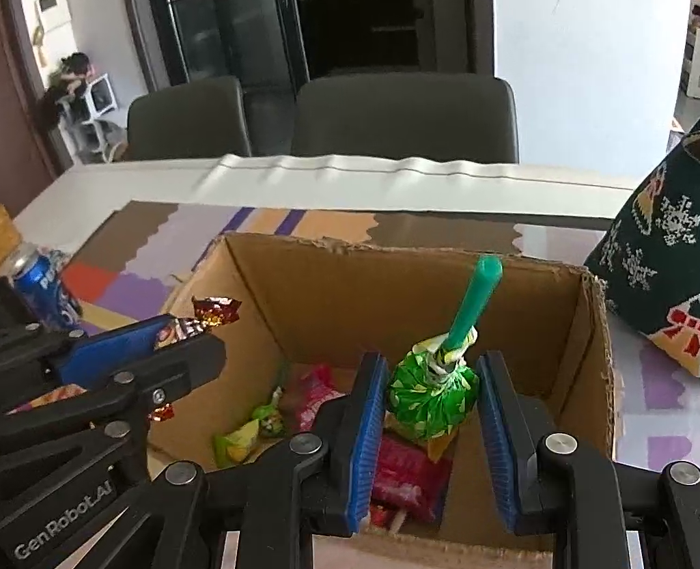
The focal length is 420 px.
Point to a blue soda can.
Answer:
(39, 283)

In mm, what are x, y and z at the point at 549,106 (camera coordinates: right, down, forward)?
(603, -551, 1112)

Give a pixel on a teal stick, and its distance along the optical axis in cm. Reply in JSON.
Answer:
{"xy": [473, 304], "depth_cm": 9.0}

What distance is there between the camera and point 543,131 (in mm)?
1180

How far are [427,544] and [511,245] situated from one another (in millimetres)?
368

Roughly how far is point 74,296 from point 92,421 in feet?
1.797

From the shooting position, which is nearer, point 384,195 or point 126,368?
point 126,368

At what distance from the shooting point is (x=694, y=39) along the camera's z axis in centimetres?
187.9

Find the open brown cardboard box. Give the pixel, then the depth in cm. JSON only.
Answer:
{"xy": [425, 285], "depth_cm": 23.7}

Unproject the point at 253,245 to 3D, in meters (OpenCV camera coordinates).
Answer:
(-0.062, -0.024, 0.266)

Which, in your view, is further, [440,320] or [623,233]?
[623,233]

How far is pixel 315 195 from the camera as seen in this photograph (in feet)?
1.884

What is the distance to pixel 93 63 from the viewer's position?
1.651 meters

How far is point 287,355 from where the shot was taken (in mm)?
357

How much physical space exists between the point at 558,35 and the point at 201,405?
48.90 inches

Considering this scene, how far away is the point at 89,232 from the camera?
0.652 m

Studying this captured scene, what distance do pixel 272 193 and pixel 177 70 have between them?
59.93 inches

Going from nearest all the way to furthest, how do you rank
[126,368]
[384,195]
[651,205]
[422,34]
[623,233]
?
1. [126,368]
2. [651,205]
3. [623,233]
4. [384,195]
5. [422,34]

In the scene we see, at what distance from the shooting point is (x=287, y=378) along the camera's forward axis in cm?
35.0

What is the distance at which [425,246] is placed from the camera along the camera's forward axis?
18.01 inches
